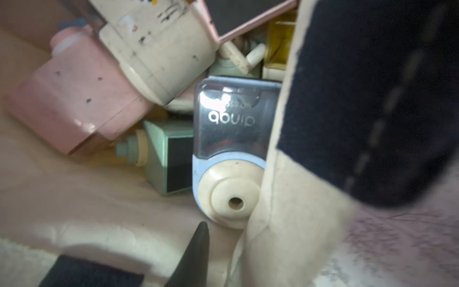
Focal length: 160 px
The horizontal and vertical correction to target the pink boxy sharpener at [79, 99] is eleven centimetres to the left and six centimetres up.
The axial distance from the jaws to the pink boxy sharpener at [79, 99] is six centimetres.
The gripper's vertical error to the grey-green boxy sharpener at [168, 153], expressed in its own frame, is two centimetres up.
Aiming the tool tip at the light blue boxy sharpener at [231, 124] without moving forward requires zero centimetres to the right and five centimetres up.
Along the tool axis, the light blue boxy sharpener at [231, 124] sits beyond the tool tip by three centimetres.
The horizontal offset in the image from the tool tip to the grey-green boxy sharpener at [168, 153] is five centimetres to the left.
